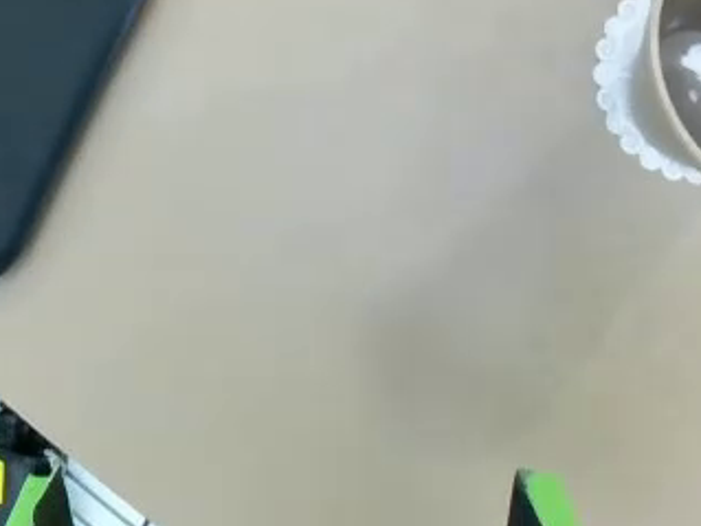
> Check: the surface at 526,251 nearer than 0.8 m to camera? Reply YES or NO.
YES
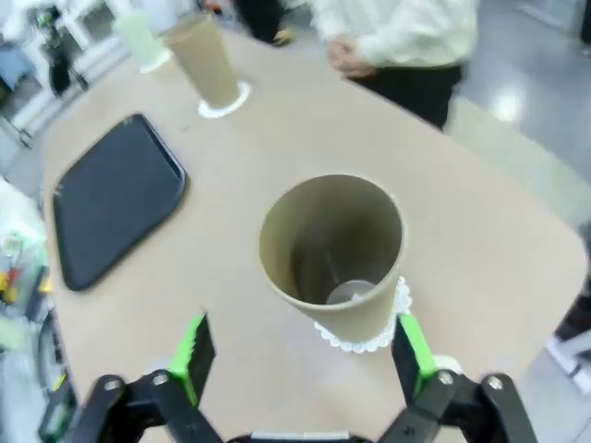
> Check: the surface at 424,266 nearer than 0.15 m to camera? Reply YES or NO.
NO
